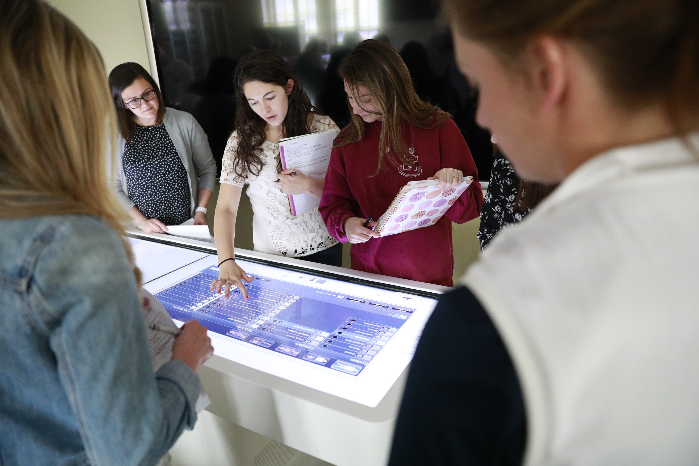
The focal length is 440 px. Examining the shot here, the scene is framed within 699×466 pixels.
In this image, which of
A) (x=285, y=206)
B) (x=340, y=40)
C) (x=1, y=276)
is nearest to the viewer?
(x=1, y=276)

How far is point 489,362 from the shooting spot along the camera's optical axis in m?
0.32

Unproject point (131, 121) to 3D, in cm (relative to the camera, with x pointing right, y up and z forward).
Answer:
(-99, 51, 200)

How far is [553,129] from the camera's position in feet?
1.24

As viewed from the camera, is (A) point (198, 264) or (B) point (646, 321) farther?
(A) point (198, 264)

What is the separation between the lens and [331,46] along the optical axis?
8.12 ft

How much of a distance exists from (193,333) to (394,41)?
6.48 ft

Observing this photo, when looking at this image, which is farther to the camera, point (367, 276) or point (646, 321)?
point (367, 276)

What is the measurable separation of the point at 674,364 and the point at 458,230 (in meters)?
2.39

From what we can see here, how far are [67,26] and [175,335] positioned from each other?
19.8 inches

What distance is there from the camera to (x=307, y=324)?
1055mm

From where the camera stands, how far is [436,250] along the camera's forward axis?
4.87ft

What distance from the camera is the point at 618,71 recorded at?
12.8 inches

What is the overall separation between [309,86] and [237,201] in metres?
1.28

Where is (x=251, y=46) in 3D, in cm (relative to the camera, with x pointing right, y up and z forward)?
(-60, 113, 268)

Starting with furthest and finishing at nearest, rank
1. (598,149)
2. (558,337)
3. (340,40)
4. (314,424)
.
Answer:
(340,40), (314,424), (598,149), (558,337)

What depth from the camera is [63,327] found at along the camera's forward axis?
50 centimetres

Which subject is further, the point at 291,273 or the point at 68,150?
the point at 291,273

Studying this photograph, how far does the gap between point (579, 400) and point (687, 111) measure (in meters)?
0.23

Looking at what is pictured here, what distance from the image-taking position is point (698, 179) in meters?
0.32

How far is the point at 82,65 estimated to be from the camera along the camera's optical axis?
1.80ft

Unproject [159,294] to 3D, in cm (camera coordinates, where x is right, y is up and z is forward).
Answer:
(-54, -18, 126)

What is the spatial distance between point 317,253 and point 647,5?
1.48 meters
